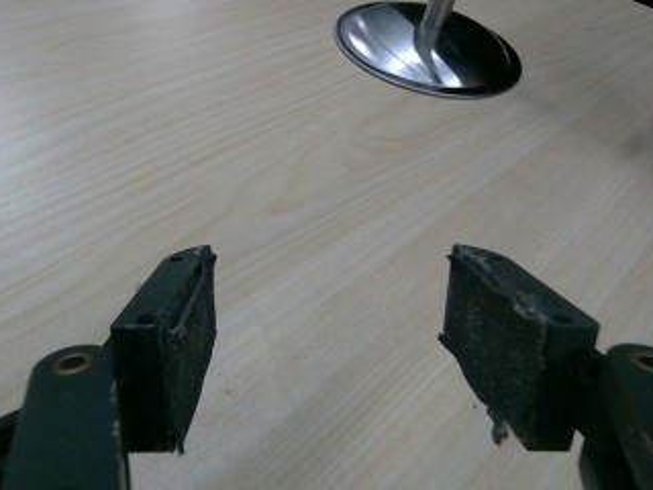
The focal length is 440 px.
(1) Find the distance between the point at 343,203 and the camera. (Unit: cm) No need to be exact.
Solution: 23 cm.
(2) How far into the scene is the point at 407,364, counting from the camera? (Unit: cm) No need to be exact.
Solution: Depth: 18 cm.
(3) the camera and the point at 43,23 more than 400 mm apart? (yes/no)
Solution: No.
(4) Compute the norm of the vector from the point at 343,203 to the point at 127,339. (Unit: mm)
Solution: They're about 172 mm apart.
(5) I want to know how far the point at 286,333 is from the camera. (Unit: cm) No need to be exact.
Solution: 18 cm, roughly.
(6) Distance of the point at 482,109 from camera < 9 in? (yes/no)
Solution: No.
